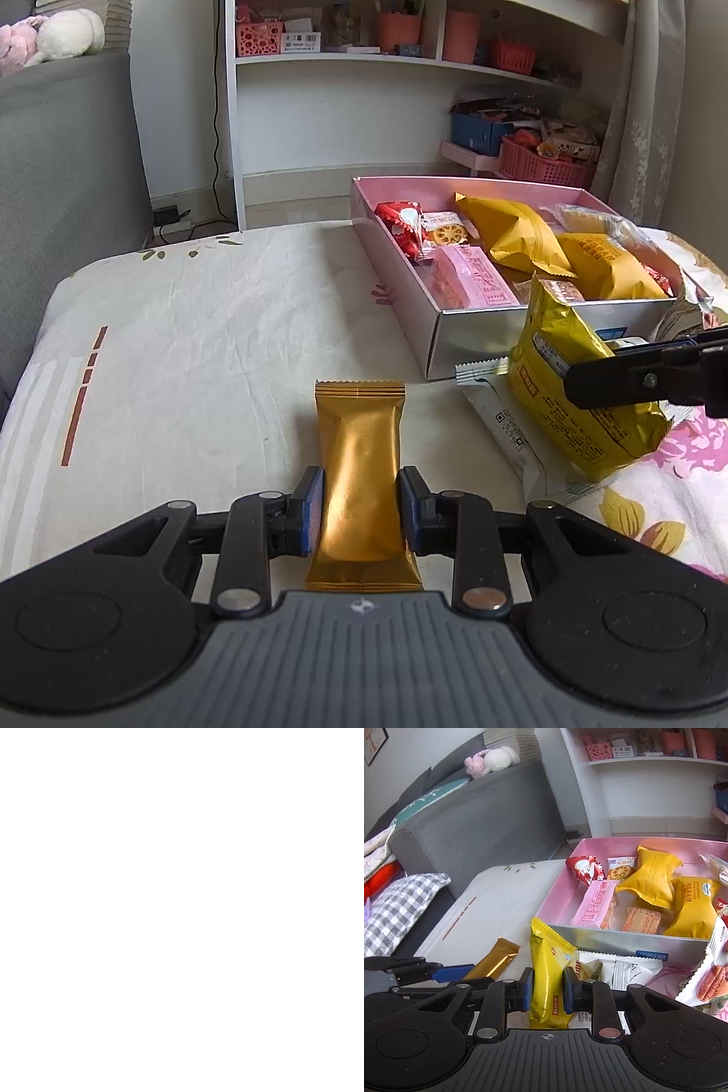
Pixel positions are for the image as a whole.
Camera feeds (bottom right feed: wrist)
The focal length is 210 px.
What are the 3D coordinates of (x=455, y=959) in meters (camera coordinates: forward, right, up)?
(0.287, -0.136, -0.074)

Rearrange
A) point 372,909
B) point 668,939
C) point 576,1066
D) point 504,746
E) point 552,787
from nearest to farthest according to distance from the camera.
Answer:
point 576,1066, point 668,939, point 372,909, point 504,746, point 552,787

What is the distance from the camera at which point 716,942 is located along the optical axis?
0.112 m

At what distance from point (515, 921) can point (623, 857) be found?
0.658 ft

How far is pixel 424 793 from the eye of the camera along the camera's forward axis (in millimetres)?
994

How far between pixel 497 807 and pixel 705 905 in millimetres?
675

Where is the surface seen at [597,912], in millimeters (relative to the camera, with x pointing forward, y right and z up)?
(225, 57, -2)

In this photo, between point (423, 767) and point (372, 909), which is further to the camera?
point (423, 767)

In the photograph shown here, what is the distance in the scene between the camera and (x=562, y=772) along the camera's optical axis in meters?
0.932

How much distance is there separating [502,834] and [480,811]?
0.123 m

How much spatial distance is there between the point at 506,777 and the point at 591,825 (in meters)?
0.377

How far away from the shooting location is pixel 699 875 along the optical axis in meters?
0.248

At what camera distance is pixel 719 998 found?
3.66 inches

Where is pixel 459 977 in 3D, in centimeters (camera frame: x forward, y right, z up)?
(21.5, -9.9, -7.5)

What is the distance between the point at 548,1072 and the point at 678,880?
0.243 m

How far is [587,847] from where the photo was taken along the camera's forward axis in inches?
13.47

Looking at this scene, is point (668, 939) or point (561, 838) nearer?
point (668, 939)

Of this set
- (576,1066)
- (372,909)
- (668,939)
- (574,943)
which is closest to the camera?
(576,1066)

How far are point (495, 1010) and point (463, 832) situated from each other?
578 millimetres

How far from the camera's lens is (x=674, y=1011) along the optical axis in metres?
0.058

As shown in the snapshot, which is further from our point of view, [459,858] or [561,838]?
[561,838]

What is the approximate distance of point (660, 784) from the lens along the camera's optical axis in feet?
2.698

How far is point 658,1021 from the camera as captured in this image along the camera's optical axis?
0.180 feet
